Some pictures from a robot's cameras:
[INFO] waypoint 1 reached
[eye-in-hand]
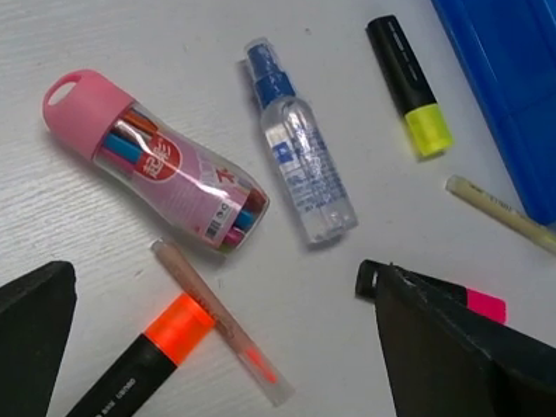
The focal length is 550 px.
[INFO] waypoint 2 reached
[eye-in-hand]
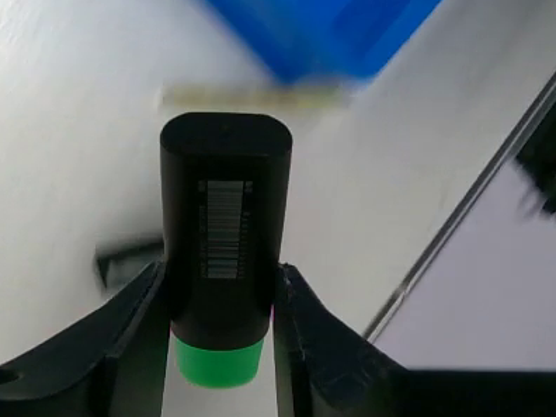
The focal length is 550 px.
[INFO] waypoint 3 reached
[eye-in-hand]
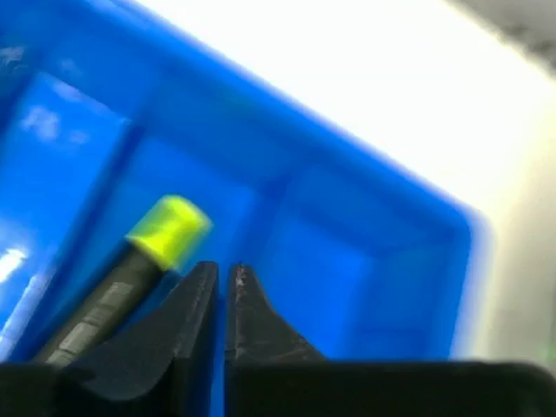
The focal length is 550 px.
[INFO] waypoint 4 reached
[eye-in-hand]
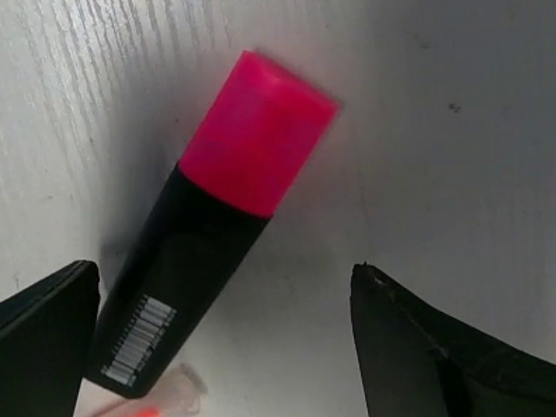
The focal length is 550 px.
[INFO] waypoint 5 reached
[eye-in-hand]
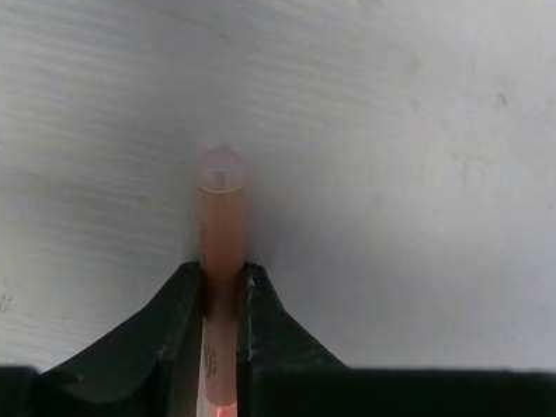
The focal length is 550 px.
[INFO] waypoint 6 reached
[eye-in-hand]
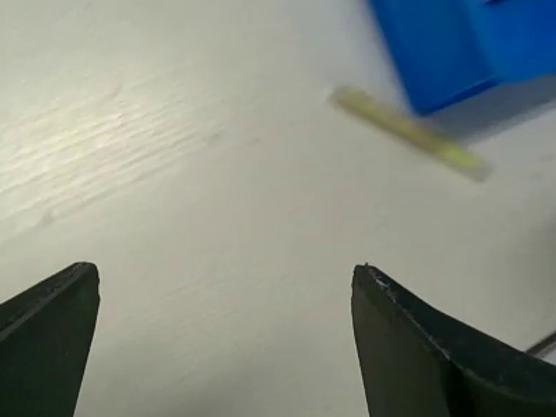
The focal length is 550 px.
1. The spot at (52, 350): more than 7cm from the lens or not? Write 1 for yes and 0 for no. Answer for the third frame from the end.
1
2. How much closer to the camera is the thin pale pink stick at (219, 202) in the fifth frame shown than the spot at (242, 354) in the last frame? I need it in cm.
18cm
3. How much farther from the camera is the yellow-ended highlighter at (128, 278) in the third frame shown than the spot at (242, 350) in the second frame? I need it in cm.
12cm
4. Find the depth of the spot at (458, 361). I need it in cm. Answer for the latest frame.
8cm
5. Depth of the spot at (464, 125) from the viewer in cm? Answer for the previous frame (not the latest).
14cm
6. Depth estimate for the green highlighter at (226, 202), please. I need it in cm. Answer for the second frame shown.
11cm
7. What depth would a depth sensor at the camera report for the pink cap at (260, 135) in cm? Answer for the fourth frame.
13cm
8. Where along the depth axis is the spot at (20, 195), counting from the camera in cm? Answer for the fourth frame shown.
15cm
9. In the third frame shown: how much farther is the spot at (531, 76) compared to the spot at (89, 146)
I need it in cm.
20cm
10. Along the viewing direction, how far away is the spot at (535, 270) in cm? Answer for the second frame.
44cm
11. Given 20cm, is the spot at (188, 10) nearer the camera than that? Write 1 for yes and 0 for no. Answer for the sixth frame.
0
